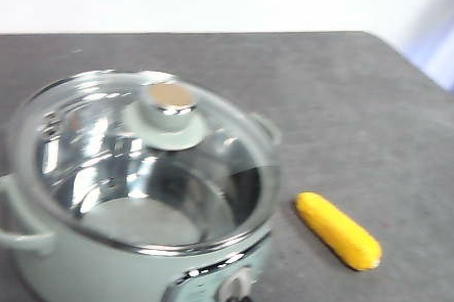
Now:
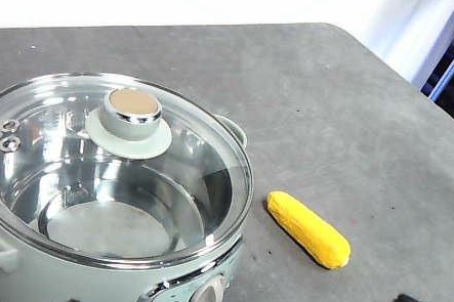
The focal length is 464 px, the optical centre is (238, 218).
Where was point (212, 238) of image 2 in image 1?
[240, 229]
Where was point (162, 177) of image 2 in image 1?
[193, 175]
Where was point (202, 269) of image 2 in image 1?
[229, 260]
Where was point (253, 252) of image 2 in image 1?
[281, 251]
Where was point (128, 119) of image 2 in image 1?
[164, 111]
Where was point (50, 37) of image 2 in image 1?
[92, 42]
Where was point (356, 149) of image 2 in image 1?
[389, 155]
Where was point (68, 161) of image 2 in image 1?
[105, 157]
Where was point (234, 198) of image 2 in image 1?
[263, 193]
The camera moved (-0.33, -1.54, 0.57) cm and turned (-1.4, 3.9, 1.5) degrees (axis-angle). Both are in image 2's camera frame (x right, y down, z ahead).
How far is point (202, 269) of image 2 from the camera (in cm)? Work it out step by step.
Same point in image 1: (229, 260)
Lens distortion: small
With the camera's turn undone = (229, 260) rotated by (1.4, -3.9, -1.5) degrees = (198, 249)
Shift in y = 249 - 269 = -20 px
Pixels from centre = 249 - 218 = 31 px
Depth = (focal length × move down - pixels from centre × move ahead) / shift = (464 × (-1.54) - 31 × 0.57) / (-20) = (-714.56 - 17.67) / (-20) = -732.23 / (-20) = 36.6 cm
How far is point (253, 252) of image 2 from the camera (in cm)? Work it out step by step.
Same point in image 1: (281, 251)
Lens distortion: small
With the camera's turn undone = (281, 251) rotated by (1.4, -3.9, -1.5) degrees = (250, 239)
Shift in y = 239 - 252 = -13 px
Pixels from centre = 239 - 218 = 21 px
Depth = (focal length × move down - pixels from centre × move ahead) / shift = (464 × (-1.54) - 21 × 0.57) / (-13) = (-714.56 - 11.97) / (-13) = -726.53 / (-13) = 55.9 cm
